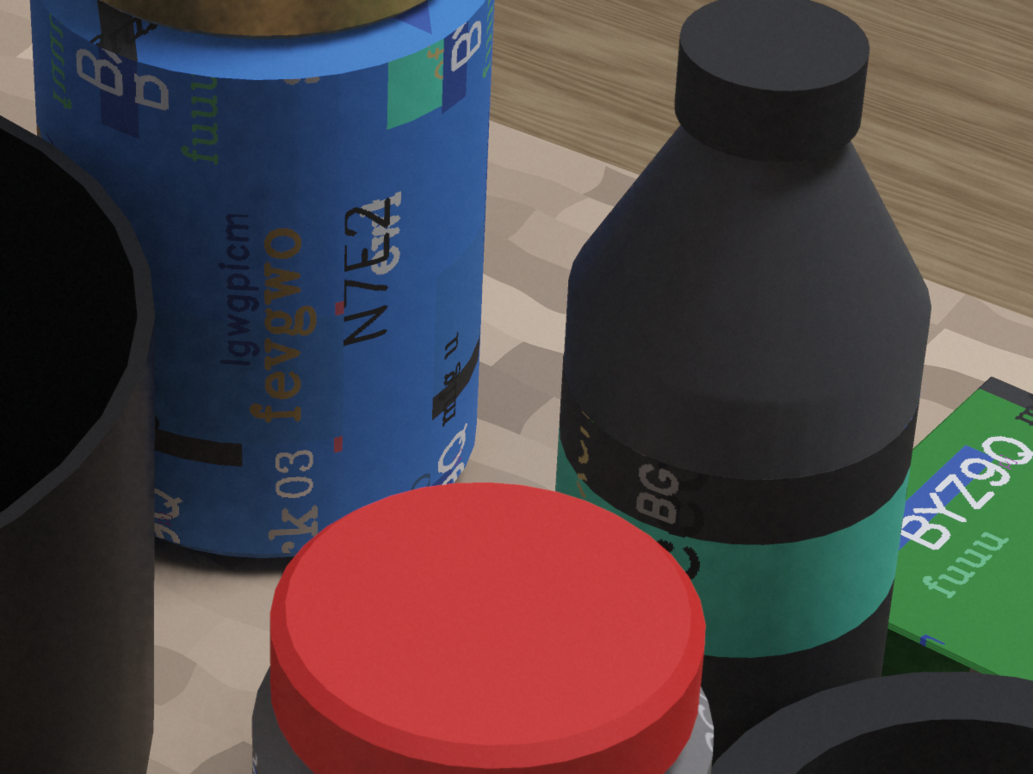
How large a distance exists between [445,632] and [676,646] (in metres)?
0.029

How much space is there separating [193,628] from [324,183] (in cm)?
9.7

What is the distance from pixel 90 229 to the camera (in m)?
0.600

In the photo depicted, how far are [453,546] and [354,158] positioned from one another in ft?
0.603

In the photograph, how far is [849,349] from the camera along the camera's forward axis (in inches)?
20.88

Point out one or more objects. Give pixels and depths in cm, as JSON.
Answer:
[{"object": "bottle", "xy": [755, 359], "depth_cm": 52.7}]

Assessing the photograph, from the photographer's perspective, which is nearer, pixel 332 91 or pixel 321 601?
pixel 321 601

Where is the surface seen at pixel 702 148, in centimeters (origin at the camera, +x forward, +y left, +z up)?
(52.6, -2.9, 3.8)

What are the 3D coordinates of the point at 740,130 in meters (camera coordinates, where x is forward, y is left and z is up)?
(0.517, -0.035, 0.040)

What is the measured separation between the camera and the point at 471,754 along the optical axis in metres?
0.404

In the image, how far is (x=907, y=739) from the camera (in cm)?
56.3

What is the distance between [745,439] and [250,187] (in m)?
0.121

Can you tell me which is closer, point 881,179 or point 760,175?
point 760,175

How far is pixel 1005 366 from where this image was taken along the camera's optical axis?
28.66 inches

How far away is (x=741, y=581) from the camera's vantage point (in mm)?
550

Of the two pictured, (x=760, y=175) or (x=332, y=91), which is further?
(x=332, y=91)

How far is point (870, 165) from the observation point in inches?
96.44

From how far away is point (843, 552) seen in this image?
0.553m
